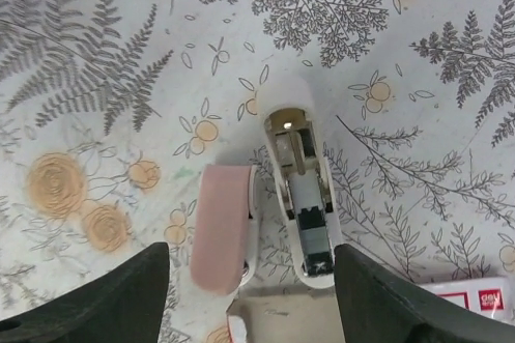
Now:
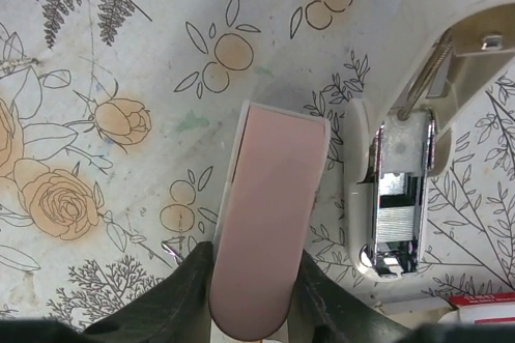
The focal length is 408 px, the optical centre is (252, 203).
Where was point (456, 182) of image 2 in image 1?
[355, 203]
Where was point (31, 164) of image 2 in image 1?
[91, 202]
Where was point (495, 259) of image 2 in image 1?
[395, 259]
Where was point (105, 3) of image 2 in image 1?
[136, 110]
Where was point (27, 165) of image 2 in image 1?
[88, 203]
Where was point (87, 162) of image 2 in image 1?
[122, 200]
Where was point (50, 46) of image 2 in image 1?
[106, 134]
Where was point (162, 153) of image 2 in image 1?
[166, 193]
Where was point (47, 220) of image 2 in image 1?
[96, 238]
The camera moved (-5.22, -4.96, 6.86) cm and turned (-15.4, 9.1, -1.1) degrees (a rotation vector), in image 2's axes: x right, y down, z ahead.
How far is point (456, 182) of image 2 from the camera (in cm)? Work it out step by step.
In image 1: (355, 203)
Lens distortion: small
With the camera's turn undone = (355, 203) rotated by (15.4, -9.1, 1.1) degrees = (291, 93)
Disparity in x = 291 - 456 = -165 px
Pixels from centre = 291 - 252 = 39 px
Depth = (focal length · move right - pixels from centre · move ahead) / disparity = (408 · (-5.22) - 39 · 6.86) / (-165) = (-2129.76 - 267.54) / (-165) = -2397.3 / (-165) = 14.5 cm
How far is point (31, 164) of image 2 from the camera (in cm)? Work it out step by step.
In image 1: (91, 202)
Lens distortion: small
With the camera's turn undone = (91, 202) rotated by (15.4, -9.1, 1.1) degrees = (3, 80)
Disparity in y = 80 - 164 = -84 px
Pixels from centre = 80 - 203 = -123 px
Depth = (focal length · move down - pixels from centre · move ahead) / disparity = (408 · (-4.96) - (-123) · 6.86) / (-84) = (-2023.68 - (-843.78)) / (-84) = -1179.9 / (-84) = 14.0 cm
